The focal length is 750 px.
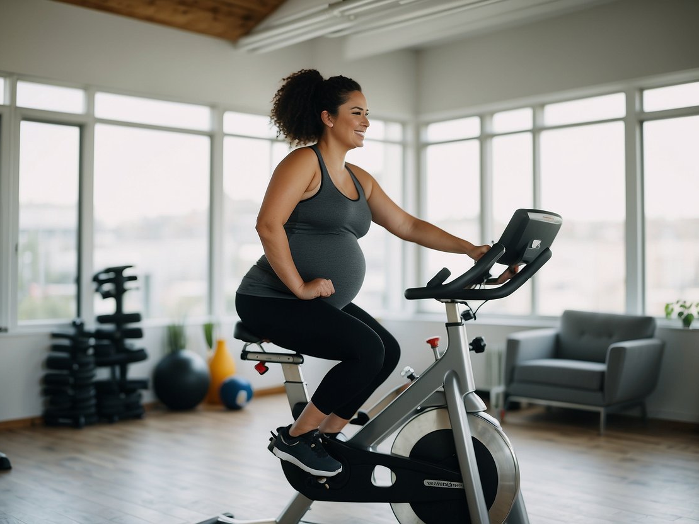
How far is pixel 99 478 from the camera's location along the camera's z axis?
12.6ft

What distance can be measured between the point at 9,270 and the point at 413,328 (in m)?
3.36

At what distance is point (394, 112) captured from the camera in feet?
23.2

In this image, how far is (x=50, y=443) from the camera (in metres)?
4.69

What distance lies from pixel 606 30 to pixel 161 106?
3.55 meters

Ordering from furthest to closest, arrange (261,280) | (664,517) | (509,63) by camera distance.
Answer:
(509,63)
(664,517)
(261,280)

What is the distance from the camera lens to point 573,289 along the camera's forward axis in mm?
6272

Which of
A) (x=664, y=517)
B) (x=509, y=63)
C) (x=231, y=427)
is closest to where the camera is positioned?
(x=664, y=517)

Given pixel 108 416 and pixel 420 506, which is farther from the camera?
pixel 108 416

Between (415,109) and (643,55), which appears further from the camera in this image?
(415,109)

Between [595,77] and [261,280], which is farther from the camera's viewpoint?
[595,77]

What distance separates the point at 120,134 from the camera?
5912mm

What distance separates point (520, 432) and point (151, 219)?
3.31 meters

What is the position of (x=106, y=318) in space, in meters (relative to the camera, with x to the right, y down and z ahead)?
(-1.76, 0.41, 5.45)

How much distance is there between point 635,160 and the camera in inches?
226

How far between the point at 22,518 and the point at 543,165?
16.0ft

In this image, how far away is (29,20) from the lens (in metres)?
5.29

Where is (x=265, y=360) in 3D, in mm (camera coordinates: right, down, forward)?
(-291, 343, 2614)

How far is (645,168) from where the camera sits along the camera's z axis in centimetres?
578

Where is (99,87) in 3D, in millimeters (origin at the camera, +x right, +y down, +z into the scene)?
(-1881, -1318, 5673)

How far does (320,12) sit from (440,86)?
188 centimetres

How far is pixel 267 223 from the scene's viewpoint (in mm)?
2330

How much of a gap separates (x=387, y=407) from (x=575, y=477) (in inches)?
70.1
